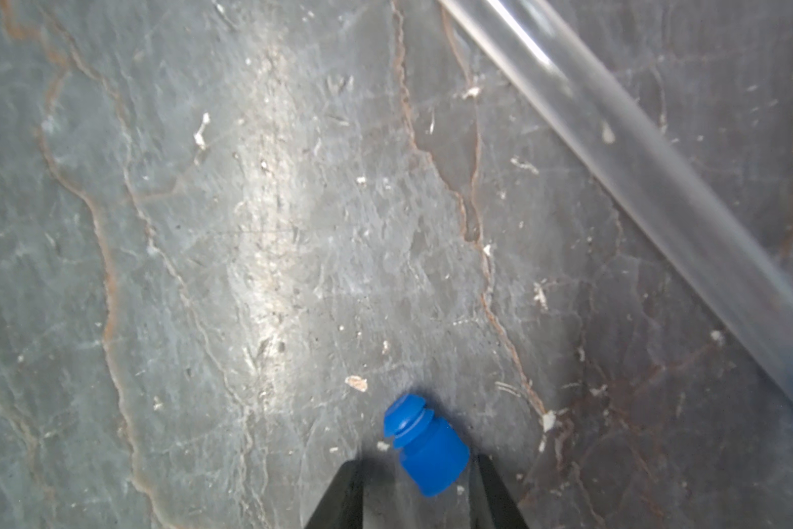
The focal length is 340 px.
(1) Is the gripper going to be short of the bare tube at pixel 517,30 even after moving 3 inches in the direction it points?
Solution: no
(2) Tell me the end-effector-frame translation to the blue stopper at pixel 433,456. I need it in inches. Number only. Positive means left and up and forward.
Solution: -0.2, +0.5, +0.0
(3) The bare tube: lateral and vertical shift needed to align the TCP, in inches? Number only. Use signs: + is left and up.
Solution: -1.0, +4.1
